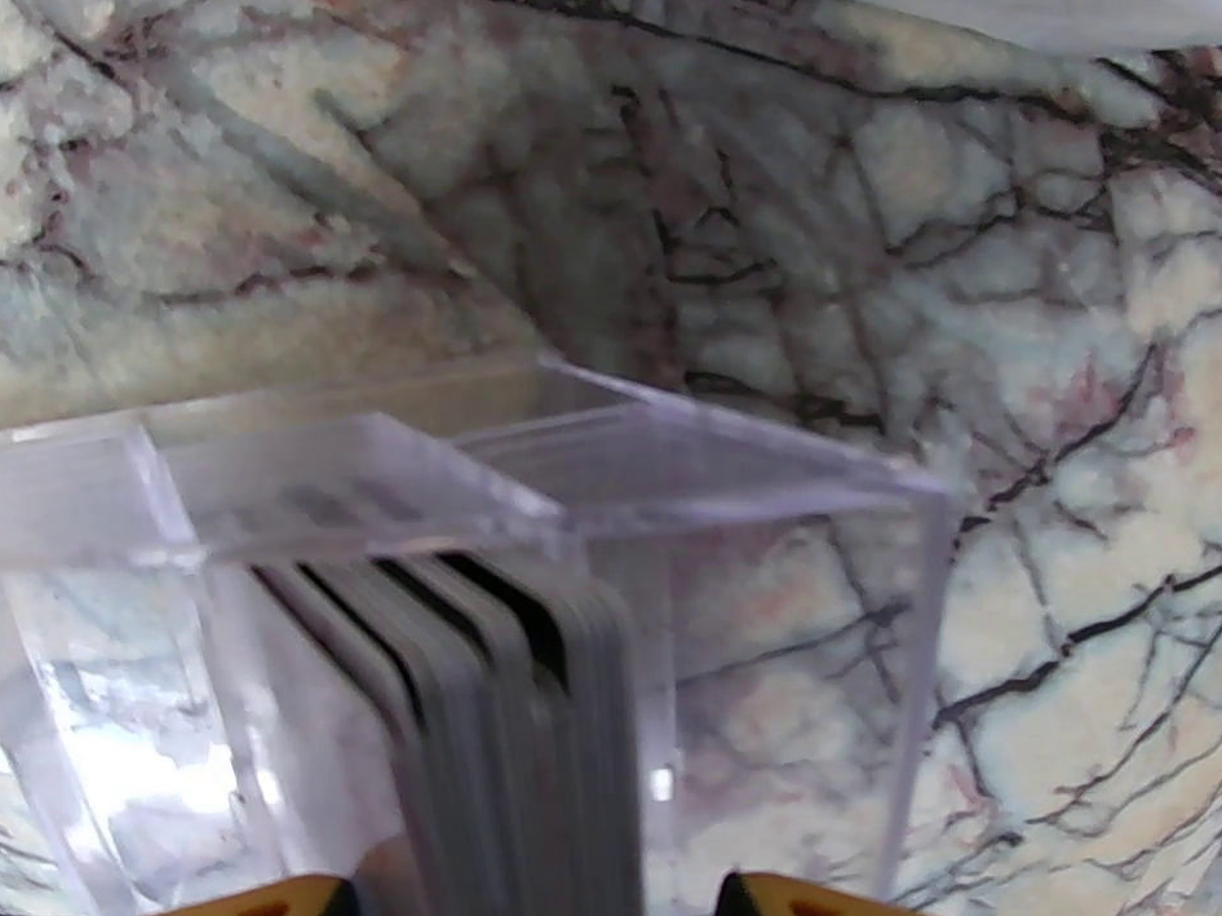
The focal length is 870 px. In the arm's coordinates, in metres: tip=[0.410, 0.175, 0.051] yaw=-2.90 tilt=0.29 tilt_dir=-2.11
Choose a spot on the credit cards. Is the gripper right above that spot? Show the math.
Credit cards: at (525, 755)
Going straight down, the gripper lands at: (566, 848)
Offset right in the picture ≈ -0.007 m
Offset up in the picture ≈ 0.027 m
Picture right, in the arm's axes = (cos(yaw), sin(yaw)) = (cos(-2.90), sin(-2.90)) = (-0.971, -0.239)
Picture up, in the arm's axes = (-sin(yaw), cos(yaw)) = (0.239, -0.971)
Move = offset right * picture right + offset up * picture up = -0.007 * (-0.971, -0.239) + 0.027 * (0.239, -0.971) = (0.013, -0.025) m
Target = tip + move = (0.410, 0.175) + (0.013, -0.025) = (0.423, 0.150) m
Length of the move = sqrt(0.013^2 + (-0.025)^2) = 0.028 m
Lined up (within 0.02 m)? 0.028 >= 0.02, so no
